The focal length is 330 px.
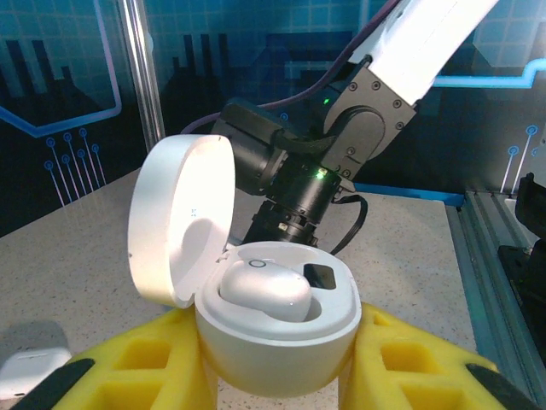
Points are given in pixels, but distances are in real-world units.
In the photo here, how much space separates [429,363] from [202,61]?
2.577 ft

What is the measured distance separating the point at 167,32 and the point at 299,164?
2.066 feet

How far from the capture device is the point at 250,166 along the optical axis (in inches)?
10.63

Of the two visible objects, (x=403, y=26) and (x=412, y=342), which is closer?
(x=412, y=342)

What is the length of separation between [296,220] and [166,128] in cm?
66.9

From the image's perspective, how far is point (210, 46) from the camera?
28.34 inches

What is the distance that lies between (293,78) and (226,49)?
0.525ft

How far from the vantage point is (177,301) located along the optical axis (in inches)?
2.72

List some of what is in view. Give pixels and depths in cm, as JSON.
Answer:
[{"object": "open white charging case", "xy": [273, 336], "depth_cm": 6.2}]

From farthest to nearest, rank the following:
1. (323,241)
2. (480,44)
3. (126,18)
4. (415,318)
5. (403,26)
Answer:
1. (126,18)
2. (480,44)
3. (323,241)
4. (415,318)
5. (403,26)

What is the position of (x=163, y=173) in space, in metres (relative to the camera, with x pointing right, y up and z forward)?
(-0.021, 0.006, 0.063)

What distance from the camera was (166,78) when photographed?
31.06 inches

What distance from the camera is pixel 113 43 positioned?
71.8cm

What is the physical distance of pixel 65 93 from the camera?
0.63 meters

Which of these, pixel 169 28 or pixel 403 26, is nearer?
pixel 403 26

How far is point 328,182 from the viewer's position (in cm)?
28.2

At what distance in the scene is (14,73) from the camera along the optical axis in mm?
546

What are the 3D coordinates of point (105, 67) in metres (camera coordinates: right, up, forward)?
(-0.361, 0.294, 0.709)
